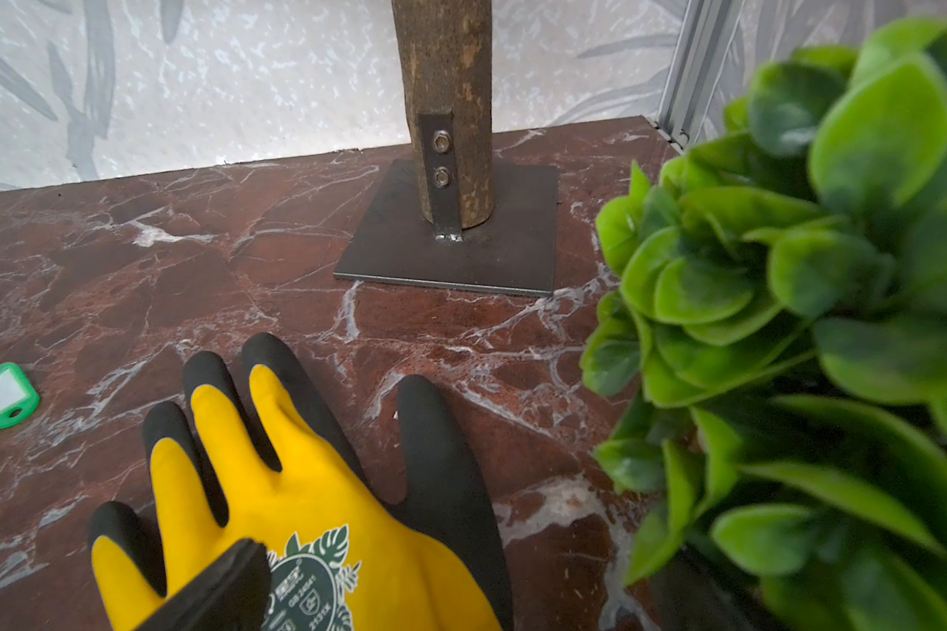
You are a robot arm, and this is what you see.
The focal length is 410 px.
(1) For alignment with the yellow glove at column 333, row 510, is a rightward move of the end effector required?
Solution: no
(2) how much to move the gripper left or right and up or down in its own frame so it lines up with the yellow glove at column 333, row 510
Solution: left by 44 mm, then down by 28 mm
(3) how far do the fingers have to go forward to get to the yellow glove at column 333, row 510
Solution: about 36 mm
